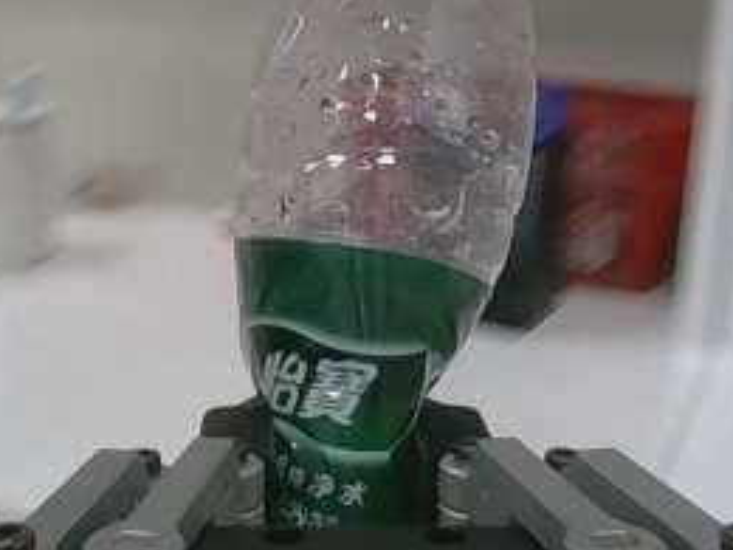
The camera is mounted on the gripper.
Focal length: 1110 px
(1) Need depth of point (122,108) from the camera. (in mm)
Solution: Close to 958 millimetres.
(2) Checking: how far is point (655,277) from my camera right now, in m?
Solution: Around 0.718 metres.
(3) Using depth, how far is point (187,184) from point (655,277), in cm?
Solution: It comes to 41.2 centimetres.
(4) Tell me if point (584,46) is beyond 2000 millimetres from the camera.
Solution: Nope.
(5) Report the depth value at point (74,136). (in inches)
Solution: Close to 38.9 inches.
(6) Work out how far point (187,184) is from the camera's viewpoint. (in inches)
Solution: Point (187,184) sits about 37.1 inches away.
